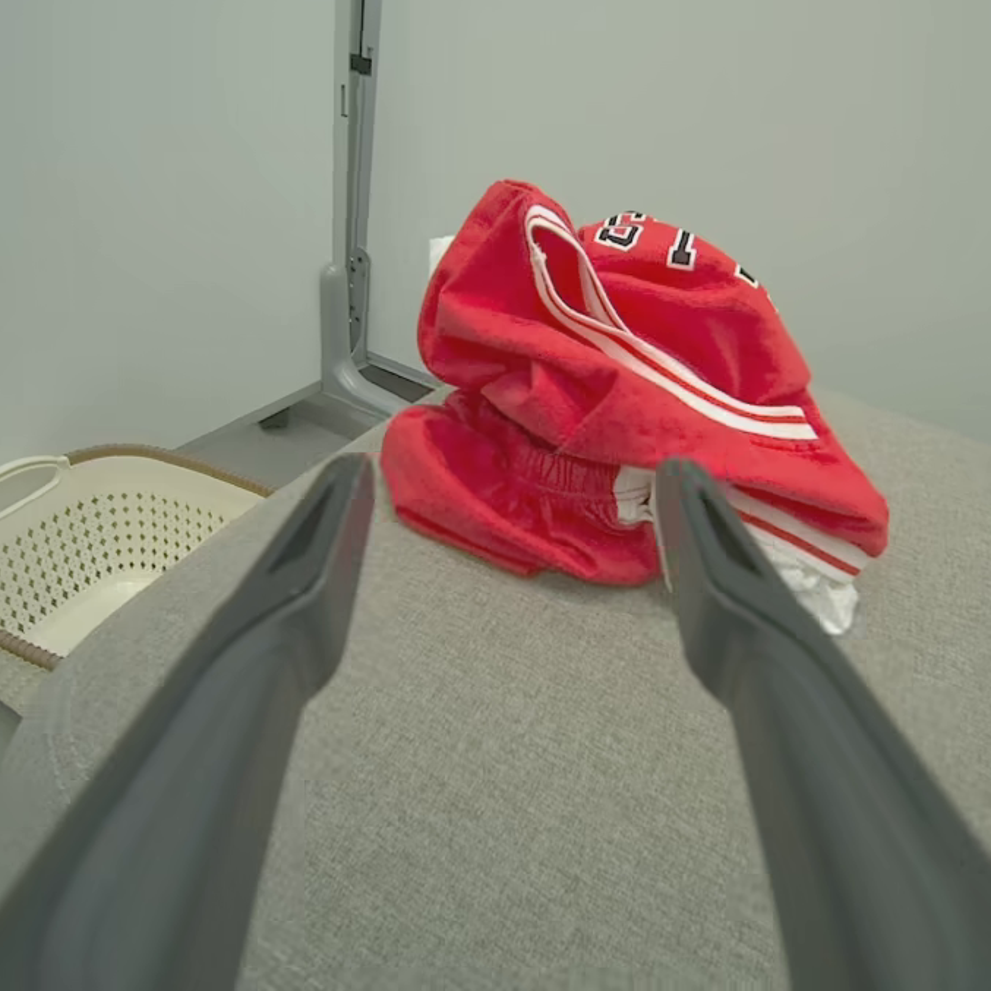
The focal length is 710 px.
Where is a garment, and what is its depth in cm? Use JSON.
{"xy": [609, 391], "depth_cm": 26.3}
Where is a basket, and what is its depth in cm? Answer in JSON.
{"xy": [68, 558], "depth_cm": 67.5}
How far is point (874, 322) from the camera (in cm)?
75.7
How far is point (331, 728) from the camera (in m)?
0.24
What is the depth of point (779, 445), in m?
0.29
